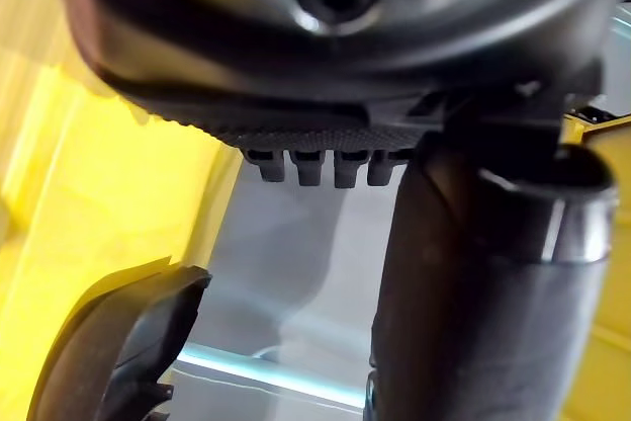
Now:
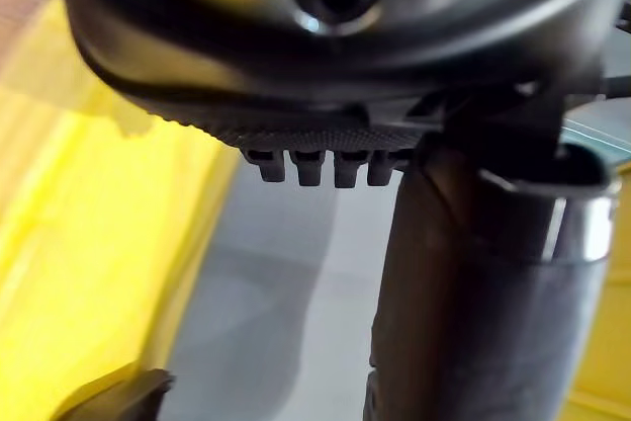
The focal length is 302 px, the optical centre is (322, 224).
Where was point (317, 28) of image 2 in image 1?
moved
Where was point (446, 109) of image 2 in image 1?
on the gripper
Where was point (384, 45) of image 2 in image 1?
on the gripper
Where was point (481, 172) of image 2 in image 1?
on the gripper
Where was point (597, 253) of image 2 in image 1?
on the gripper
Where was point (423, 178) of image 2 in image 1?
on the gripper
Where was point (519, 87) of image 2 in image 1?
on the gripper
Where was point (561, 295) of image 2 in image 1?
on the gripper
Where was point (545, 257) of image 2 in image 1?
on the gripper
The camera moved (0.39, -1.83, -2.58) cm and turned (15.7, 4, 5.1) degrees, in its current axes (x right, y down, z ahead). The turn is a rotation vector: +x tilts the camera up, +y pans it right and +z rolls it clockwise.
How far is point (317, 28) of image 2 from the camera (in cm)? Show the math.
In image 1: it moved, so can't triangulate
Estimated depth ≈ 4.5 cm
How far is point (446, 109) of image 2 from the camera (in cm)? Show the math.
In image 1: it moves with the camera, so can't triangulate
Estimated depth ≈ 5.3 cm
